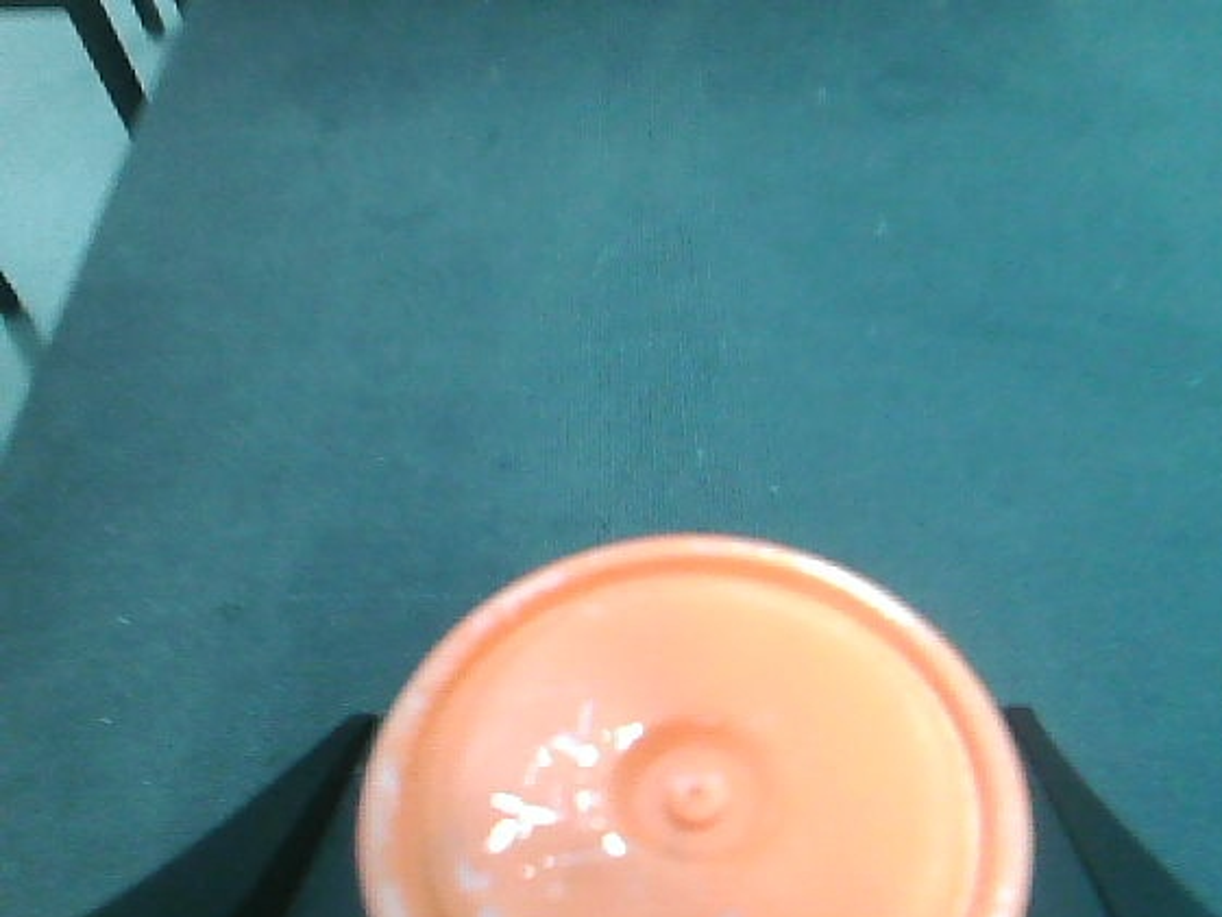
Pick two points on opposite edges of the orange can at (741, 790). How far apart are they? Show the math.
True size ≈ 5.2 cm
Edges: (364, 790), (1024, 790)
Size in the image = 1024 - 364 = 660 px
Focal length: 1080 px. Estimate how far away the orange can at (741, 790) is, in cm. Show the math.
Depth = focal length · true size / size in the image = 1080 · 5.2 / 660 = 8.5 cm
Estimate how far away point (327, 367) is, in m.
0.533
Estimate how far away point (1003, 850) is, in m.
0.081
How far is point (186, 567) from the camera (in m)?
0.468
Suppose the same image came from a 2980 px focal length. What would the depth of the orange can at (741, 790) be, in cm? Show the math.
Depth = focal length · true size / size in the image = 2980 · 5.2 / 660 = 23.5 cm
